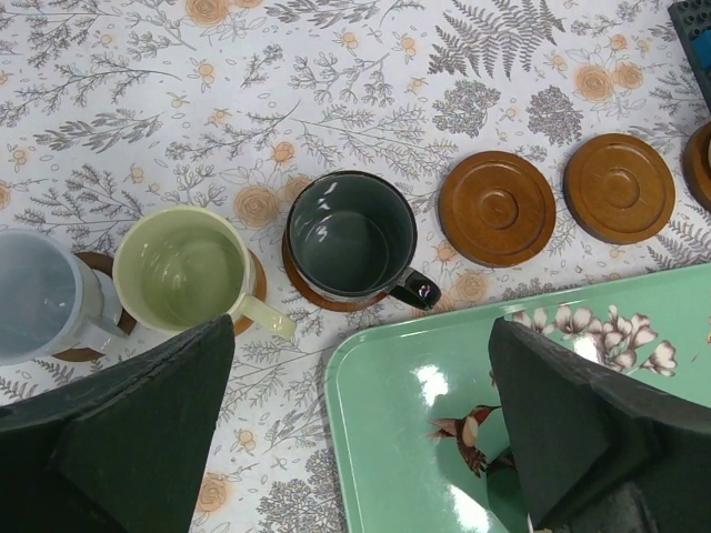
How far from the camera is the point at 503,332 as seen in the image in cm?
13.5

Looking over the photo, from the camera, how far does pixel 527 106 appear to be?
467 millimetres

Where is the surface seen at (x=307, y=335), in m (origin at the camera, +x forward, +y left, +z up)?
(0.411, 0.041, -0.060)

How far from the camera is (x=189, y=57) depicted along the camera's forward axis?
44.7 centimetres

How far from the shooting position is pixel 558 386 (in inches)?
3.78

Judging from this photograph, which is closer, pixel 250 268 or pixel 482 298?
pixel 250 268

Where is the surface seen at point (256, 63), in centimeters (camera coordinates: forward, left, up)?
(45.1, 9.3, 19.0)

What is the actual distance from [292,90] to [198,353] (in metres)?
0.379

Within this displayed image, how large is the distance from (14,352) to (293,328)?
0.587ft

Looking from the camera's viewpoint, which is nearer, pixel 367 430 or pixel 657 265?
pixel 367 430

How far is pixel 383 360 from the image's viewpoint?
0.408m

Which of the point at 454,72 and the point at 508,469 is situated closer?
the point at 508,469

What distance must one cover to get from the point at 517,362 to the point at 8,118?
1.587 ft

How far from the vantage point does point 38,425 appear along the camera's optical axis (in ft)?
0.214

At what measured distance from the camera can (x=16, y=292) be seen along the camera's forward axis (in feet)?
1.139

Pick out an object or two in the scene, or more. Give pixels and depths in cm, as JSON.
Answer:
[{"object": "coasters", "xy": [496, 208], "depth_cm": 43.9}, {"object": "table", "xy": [361, 67], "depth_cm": 46.0}, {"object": "dark green cup", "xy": [350, 235], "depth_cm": 41.7}, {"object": "olive cup", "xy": [181, 269], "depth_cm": 40.1}, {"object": "tray", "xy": [383, 400], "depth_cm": 40.2}, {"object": "pale blue cup", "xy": [6, 294], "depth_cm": 34.0}]

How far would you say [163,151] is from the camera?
0.429m

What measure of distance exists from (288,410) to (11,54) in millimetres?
401
